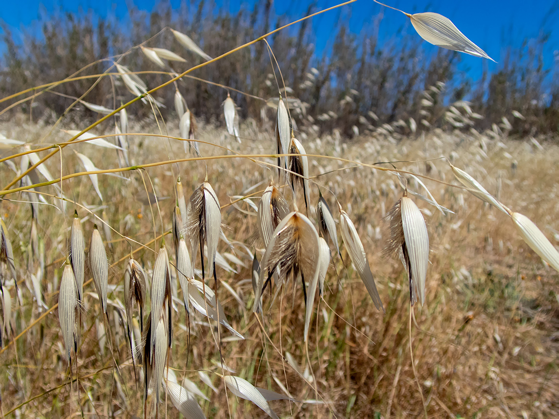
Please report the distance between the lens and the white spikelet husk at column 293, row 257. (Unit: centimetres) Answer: 7.5 centimetres
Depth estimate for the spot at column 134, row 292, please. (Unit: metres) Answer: 0.085 metres
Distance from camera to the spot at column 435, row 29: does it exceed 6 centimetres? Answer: yep
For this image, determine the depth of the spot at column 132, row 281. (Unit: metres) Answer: 0.083 metres
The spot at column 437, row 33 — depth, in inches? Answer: 3.2 inches
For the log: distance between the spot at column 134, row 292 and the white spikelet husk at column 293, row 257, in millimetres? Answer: 38 millimetres
